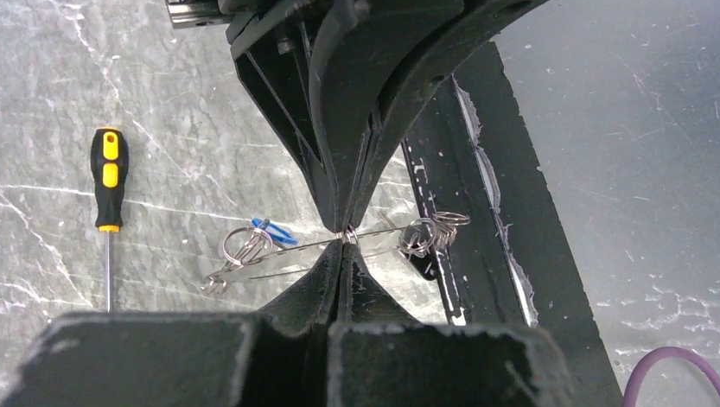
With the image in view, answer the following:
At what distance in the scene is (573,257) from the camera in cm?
32.7

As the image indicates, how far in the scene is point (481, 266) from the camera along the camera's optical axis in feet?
1.092

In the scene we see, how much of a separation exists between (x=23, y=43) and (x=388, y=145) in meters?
0.518

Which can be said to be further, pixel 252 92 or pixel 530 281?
pixel 530 281

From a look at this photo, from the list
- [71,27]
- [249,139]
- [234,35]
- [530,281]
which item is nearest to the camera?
[234,35]

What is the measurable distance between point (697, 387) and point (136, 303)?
1.599ft

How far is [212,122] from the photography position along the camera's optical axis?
384 mm

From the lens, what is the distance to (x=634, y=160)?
1.128ft

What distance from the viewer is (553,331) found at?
0.314 meters

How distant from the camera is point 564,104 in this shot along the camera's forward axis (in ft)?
1.182

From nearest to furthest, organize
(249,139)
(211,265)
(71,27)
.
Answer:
(211,265), (249,139), (71,27)

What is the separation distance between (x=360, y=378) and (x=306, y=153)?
124 mm

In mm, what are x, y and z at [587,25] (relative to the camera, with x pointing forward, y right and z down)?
(378, 232, -182)

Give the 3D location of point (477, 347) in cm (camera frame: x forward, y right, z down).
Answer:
(3.2, 1.0, 1.3)

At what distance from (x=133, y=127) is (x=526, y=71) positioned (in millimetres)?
407

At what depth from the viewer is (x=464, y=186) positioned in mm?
350

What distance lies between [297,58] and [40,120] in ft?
1.404

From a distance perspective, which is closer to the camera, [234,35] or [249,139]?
[234,35]

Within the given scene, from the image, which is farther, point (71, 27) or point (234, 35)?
point (71, 27)

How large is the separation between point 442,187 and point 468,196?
2.6cm

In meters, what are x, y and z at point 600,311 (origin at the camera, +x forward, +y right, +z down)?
(0.316, 0.206, 0.093)

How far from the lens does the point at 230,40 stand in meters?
0.129

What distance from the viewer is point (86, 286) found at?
0.352 meters
